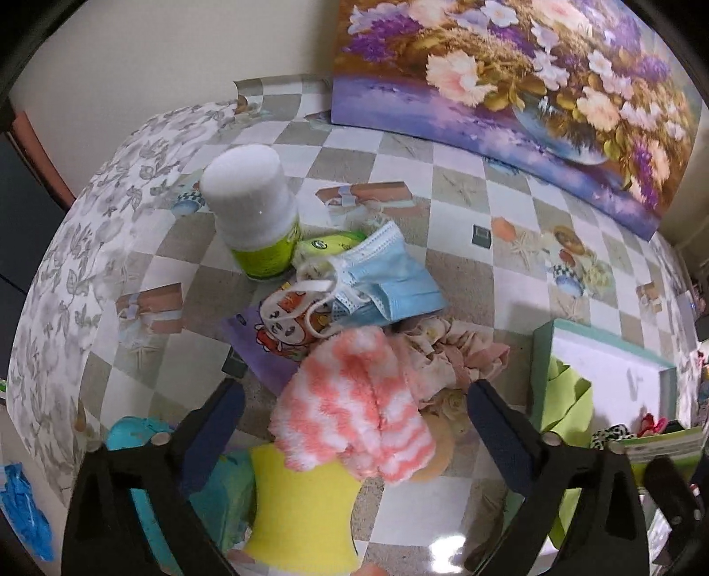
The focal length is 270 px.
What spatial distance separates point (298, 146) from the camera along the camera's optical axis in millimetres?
291

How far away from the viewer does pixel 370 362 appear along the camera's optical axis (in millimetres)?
127

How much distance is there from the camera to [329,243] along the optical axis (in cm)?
18.5

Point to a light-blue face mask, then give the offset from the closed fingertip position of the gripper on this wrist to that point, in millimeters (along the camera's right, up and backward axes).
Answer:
[390,279], offset (23, 50, -31)

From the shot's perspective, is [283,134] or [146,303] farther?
[283,134]

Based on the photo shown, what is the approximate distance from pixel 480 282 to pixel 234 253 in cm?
20.1

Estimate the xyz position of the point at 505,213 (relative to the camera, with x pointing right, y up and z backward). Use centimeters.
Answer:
(16.9, 10.1, -25.5)

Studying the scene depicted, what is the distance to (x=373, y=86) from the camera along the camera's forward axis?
0.256m

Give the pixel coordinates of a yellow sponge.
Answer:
(301,505)

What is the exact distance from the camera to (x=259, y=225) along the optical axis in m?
0.151

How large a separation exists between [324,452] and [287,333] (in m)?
0.075

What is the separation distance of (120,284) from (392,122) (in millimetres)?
379

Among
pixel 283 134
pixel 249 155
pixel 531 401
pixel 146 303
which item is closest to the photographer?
pixel 249 155

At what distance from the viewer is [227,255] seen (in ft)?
0.752

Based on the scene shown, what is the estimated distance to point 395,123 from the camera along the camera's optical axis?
0.953 ft

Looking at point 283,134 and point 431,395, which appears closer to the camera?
point 431,395

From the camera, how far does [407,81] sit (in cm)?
24.2

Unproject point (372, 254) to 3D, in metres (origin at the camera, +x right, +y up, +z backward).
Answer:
(0.013, 0.034, -0.181)
